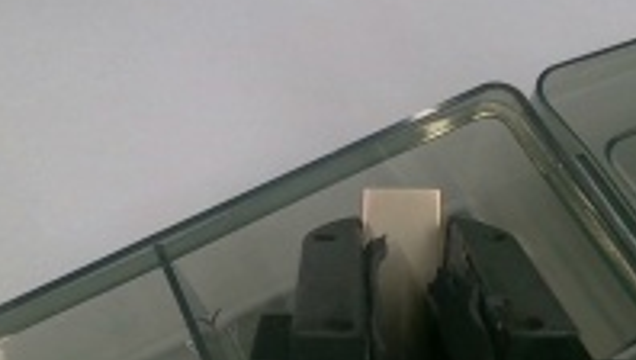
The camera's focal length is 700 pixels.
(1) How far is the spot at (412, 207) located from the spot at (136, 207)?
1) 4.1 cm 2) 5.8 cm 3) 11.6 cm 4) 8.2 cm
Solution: 4)
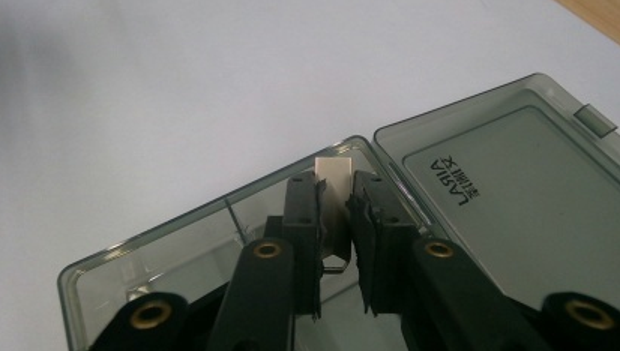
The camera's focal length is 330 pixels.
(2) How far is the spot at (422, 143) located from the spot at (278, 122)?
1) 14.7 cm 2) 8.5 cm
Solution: 2)
